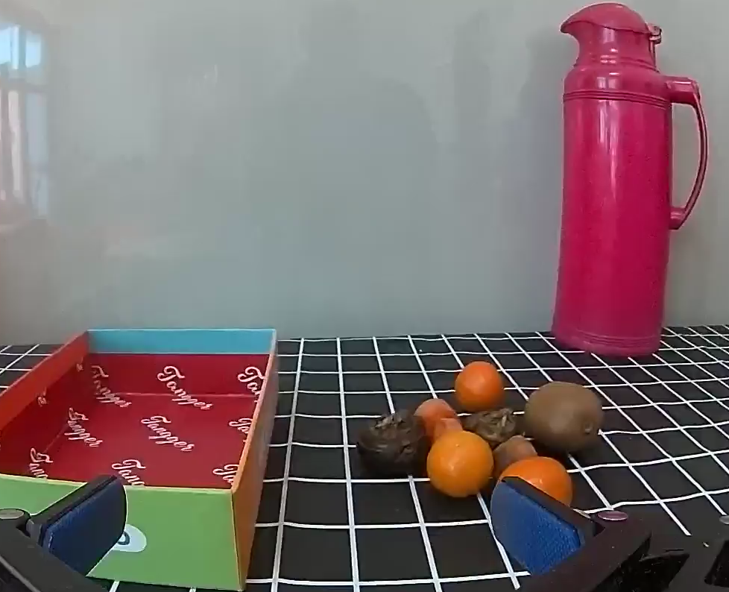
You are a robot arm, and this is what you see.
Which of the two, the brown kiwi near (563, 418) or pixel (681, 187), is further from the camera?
pixel (681, 187)

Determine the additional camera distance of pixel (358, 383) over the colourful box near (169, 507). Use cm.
28.9

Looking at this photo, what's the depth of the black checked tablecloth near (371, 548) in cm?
27.4

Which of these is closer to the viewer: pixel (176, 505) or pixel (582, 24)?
pixel (176, 505)

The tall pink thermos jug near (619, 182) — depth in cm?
55.0

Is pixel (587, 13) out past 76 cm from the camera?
no

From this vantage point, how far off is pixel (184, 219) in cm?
62.6

